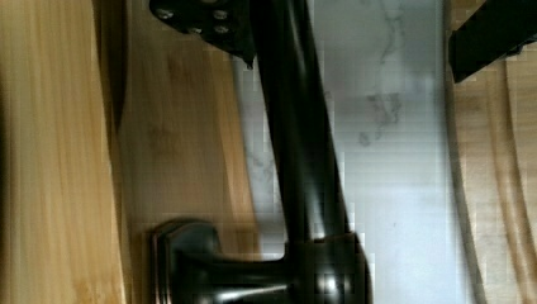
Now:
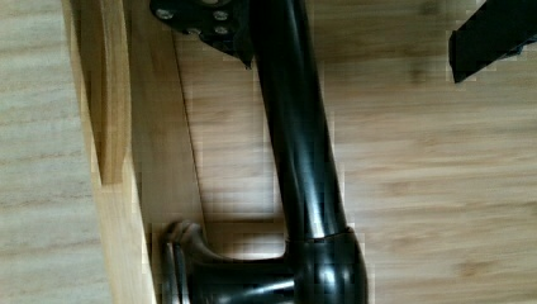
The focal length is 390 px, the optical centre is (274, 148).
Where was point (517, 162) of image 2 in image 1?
out of view
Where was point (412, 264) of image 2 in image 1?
out of view
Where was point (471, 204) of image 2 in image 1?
out of view
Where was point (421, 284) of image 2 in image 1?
out of view
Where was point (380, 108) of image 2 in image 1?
out of view
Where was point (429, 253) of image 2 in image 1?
out of view
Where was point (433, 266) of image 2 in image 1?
out of view
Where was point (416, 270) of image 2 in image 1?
out of view
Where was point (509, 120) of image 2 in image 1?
out of view
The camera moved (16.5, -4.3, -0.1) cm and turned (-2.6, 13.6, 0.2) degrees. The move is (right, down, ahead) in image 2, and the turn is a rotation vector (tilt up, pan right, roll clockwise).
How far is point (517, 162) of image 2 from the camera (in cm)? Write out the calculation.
Same point in image 1: out of view, so can't triangulate
Depth ~ 21.3 cm
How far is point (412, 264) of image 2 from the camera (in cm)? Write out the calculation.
Same point in image 1: out of view, so can't triangulate
Depth ~ 21.0 cm
